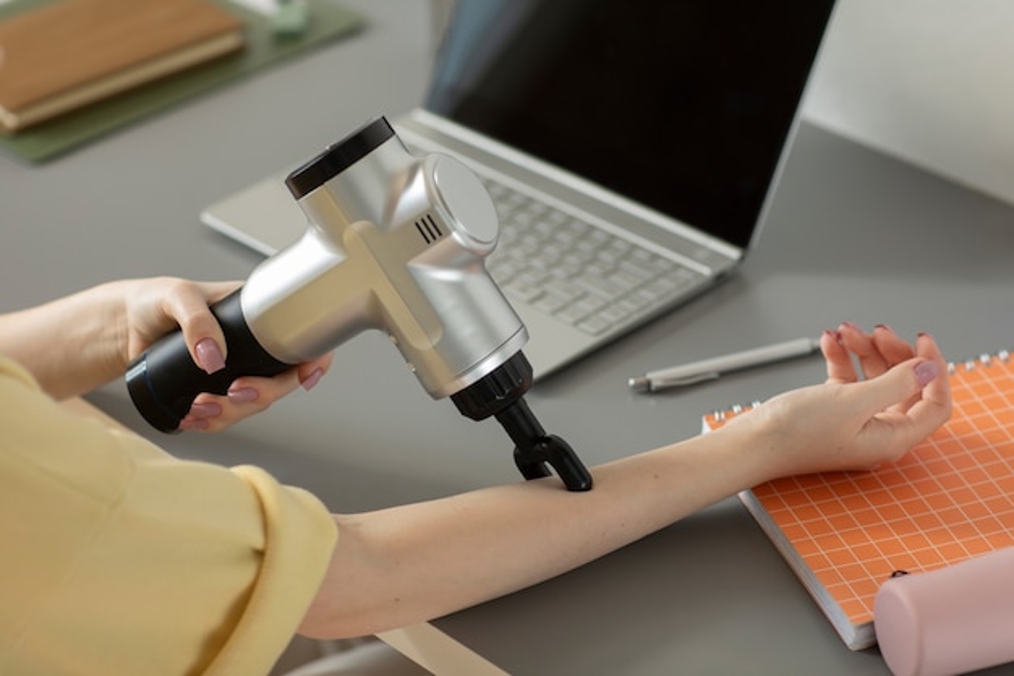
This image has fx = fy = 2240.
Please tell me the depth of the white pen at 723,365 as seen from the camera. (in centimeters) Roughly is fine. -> The white pen at 723,365 sits about 141 centimeters away.
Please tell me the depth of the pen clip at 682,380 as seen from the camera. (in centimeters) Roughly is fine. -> The pen clip at 682,380 sits about 141 centimeters away.
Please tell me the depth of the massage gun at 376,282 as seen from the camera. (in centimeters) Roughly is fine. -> The massage gun at 376,282 sits about 122 centimeters away.
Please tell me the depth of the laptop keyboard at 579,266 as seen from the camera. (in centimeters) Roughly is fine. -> The laptop keyboard at 579,266 sits about 151 centimeters away.
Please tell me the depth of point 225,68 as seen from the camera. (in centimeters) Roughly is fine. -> Point 225,68 sits about 180 centimeters away.
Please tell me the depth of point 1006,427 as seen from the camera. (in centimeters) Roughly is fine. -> Point 1006,427 sits about 133 centimeters away.
